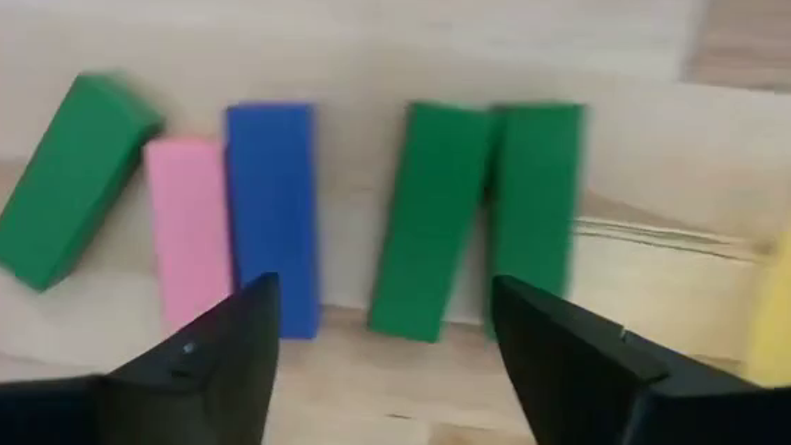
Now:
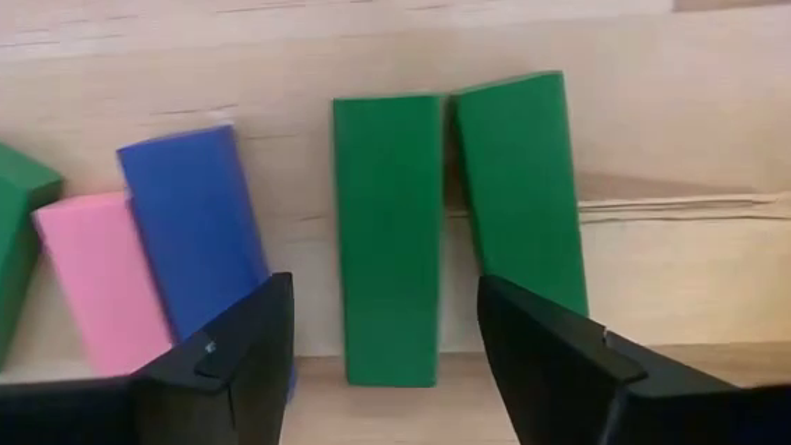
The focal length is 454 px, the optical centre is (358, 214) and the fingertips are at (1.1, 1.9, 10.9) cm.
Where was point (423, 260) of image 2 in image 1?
[450, 240]
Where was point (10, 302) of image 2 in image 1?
[99, 215]
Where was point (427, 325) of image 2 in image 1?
[443, 292]
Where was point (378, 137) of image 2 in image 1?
[437, 136]
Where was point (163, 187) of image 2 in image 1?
[256, 146]
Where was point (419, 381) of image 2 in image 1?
[425, 337]
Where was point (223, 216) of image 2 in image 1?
[298, 176]
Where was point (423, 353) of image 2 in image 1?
[436, 313]
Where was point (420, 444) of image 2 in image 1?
[416, 392]
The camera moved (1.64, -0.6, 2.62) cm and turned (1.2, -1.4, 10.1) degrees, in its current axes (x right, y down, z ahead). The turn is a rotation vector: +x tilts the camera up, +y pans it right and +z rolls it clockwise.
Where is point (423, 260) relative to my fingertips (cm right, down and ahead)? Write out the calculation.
Same point in image 1: (450, 240)
Lens distortion: small
Without the rotation = (450, 240) rotated by (-1.2, 1.4, -10.1) degrees = (466, 232)
Shift in x = 466 - 423 = 43 px
Pixels from centre = 466 - 358 = 108 px
Depth = (focal length * move right - pixels from centre * move ahead) / shift = (454 * 1.64 - 108 * 2.62) / 43 = (744.56 - 282.96) / 43 = 461.6 / 43 = 10.7 cm
Right of the camera = (x - centre x) * depth / focal length = (423 - 358) * 10.7 / 454 = 1.5 cm
Down from the camera = (y - centre y) * depth / focal length = (260 - 214) * 10.7 / 454 = 1.1 cm
Offset = (right, down, depth) - fingertips = (1.5, 1.1, 10.7) - (1.1, 1.9, 10.9) = (0.4, -0.8, -0.2) cm
Between the fingers? yes
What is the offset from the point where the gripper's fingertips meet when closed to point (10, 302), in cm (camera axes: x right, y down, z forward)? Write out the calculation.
Same point in image 1: (99, 215)
Lens distortion: small
Without the rotation = (99, 215) rotated by (-1.2, 1.4, -10.1) degrees = (118, 268)
Shift in x = 118 - 10 = 108 px
Pixels from centre = 118 - 358 = -240 px
Depth = (focal length * move right - pixels from centre * move ahead) / shift = (454 * 1.64 - (-240) * 2.62) / 108 = (744.56 - (-628.8)) / 108 = 1373.36 / 108 = 12.7 cm
Right of the camera ≈ -9.9 cm
Down from the camera ≈ 2.5 cm
Offset = (right, down, depth) - fingertips = (-9.9, 2.5, 12.7) - (1.1, 1.9, 10.9) = (-11.0, 0.6, 1.8) cm
Between the fingers? no
